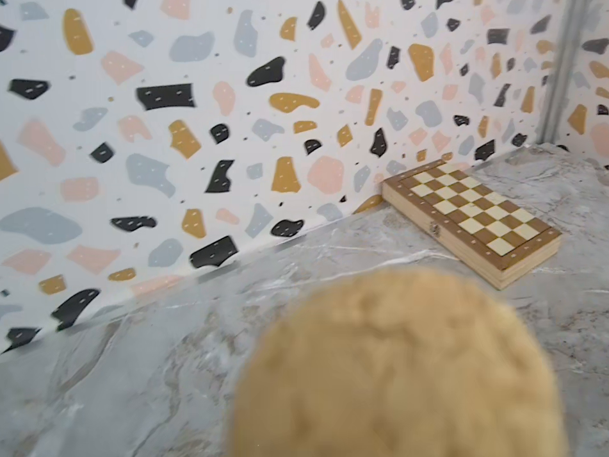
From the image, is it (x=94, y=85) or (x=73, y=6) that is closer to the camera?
(x=73, y=6)

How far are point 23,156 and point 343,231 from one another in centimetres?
34.2

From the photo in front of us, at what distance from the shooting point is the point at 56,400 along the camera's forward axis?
452mm

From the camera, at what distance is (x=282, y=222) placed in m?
0.621

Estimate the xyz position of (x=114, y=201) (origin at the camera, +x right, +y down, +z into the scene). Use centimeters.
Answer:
(-18.8, -2.7, 51.0)

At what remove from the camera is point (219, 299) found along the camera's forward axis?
52.8 cm

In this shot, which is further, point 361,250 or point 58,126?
point 361,250

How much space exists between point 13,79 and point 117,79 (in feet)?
0.244

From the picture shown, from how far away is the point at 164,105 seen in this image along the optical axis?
0.486 meters

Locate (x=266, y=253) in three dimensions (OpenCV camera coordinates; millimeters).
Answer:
(-42, 31, 587)

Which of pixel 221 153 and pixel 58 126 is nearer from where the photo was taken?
pixel 58 126

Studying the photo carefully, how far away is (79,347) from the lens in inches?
19.63

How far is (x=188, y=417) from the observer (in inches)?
16.48

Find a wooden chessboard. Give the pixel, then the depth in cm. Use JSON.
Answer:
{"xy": [470, 220], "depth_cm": 54.7}

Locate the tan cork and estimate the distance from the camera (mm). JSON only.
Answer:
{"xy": [398, 427], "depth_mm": 67}

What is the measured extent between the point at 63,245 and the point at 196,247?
0.130 metres

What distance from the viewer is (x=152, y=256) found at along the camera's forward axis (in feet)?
1.833

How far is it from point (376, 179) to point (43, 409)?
0.453 m

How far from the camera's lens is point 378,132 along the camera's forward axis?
622mm
